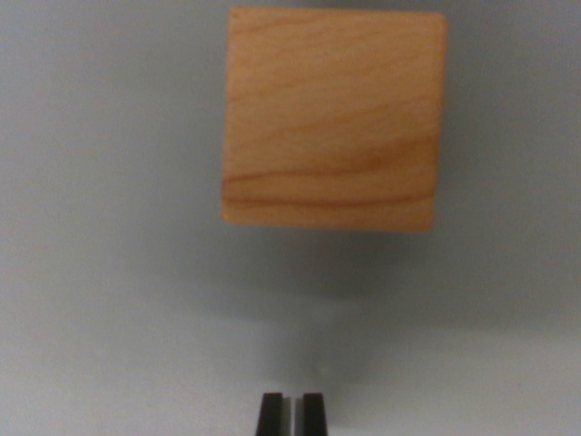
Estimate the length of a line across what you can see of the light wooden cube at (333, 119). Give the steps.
Real size ~ 4.3 cm
Endpoints: (226, 115), (440, 123)
Apparent size = sqrt((440 - 226)**2 + (123 - 115)**2) = 214 px
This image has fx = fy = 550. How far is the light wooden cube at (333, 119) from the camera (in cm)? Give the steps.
Distance from the camera = focal length * real size / apparent size = 550 * 4.3 / 214 = 11.1 cm
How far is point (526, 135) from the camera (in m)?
0.153
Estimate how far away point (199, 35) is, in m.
0.153
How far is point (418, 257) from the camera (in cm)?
15.7
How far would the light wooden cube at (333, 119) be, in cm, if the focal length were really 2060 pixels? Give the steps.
Distance from the camera = focal length * real size / apparent size = 2060 * 4.3 / 214 = 41.4 cm
